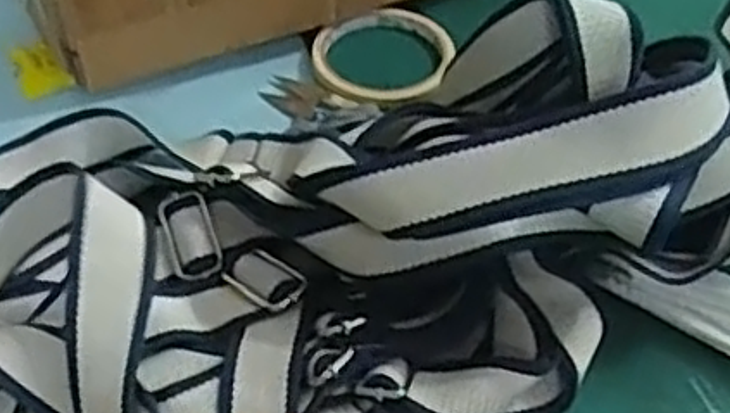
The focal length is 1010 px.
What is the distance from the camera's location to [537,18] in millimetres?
527

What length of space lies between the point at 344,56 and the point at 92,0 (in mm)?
167

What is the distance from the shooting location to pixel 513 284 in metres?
0.49

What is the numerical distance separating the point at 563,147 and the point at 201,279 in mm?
196

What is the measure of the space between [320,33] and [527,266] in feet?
0.82

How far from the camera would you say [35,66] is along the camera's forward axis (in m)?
0.63

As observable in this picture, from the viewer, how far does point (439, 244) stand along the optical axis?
17.77 inches

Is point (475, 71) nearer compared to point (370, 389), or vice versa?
point (370, 389)

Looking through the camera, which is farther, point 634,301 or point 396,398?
point 634,301

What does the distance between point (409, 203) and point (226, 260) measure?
0.12 meters

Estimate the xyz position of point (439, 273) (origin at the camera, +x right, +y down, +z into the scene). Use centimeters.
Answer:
(3.6, 3.3, 49.4)

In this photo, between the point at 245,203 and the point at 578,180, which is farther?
the point at 245,203

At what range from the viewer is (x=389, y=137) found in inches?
21.23

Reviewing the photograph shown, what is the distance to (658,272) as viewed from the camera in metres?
0.49

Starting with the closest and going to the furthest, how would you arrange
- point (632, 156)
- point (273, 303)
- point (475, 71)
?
point (632, 156)
point (273, 303)
point (475, 71)

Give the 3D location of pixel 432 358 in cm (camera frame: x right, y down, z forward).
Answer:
(3.2, 7.2, 48.1)

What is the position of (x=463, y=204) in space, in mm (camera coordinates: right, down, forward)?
(42, -1, 440)

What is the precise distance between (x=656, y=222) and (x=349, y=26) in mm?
306

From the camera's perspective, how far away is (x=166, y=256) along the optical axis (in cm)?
51.8

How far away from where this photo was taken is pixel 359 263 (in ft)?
1.55

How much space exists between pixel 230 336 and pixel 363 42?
0.859 feet

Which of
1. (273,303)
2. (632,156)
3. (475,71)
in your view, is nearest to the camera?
(632,156)

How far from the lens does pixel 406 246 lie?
1.496 ft
